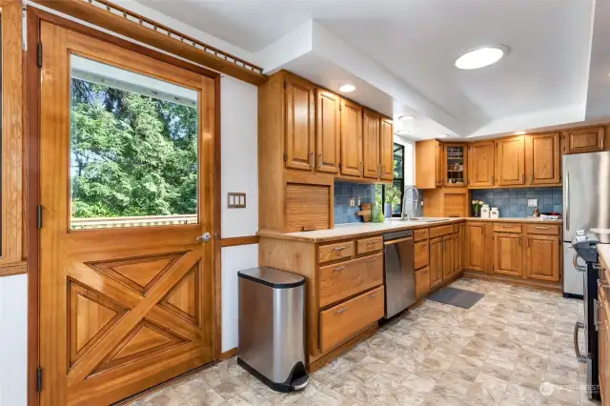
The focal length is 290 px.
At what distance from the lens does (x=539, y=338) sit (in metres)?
2.54

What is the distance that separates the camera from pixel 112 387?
5.75 ft

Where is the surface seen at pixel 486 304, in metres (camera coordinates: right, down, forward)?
(2.11, 1.18, 3.43)

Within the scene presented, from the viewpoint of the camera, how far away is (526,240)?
415 cm

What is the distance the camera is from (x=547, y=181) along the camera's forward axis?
4.23 m

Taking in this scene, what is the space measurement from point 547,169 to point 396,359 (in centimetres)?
382

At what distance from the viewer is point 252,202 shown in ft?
8.24

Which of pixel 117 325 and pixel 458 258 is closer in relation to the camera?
pixel 117 325

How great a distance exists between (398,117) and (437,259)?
6.14 feet

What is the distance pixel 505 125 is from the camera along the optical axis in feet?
14.3

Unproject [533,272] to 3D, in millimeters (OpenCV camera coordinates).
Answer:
(3164, 958, 4086)

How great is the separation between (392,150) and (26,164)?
335 cm

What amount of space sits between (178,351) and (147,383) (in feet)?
0.80

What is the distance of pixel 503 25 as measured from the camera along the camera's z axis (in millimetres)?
2139

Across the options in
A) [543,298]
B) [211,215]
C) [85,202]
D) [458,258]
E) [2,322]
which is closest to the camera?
[2,322]

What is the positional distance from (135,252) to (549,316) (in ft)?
12.7

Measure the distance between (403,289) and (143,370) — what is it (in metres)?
2.33

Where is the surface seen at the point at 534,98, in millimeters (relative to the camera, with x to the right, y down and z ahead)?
(2784, -1268, 3580)

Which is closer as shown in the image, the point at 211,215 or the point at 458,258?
the point at 211,215

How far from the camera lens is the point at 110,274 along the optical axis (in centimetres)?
176

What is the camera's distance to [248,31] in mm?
2215

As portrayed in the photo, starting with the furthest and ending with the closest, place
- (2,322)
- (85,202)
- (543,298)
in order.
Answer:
(543,298), (85,202), (2,322)

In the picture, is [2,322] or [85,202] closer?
[2,322]
